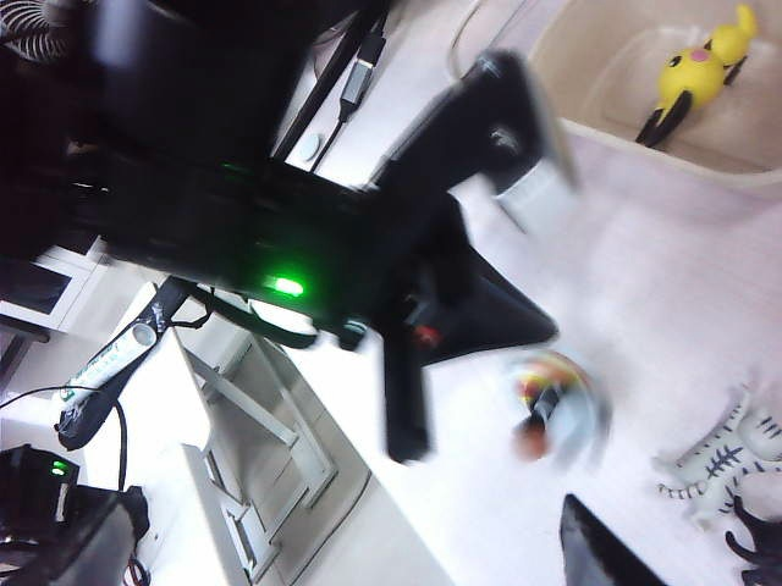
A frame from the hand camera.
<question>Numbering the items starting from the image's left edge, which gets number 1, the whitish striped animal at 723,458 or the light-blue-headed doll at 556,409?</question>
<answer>the light-blue-headed doll</answer>
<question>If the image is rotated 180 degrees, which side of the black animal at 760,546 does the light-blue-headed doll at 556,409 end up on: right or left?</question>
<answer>right</answer>
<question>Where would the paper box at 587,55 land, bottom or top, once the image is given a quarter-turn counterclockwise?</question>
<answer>top</answer>
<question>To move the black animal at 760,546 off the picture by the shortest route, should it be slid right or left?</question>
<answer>right</answer>
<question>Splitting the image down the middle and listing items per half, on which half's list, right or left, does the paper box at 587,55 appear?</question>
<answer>right</answer>
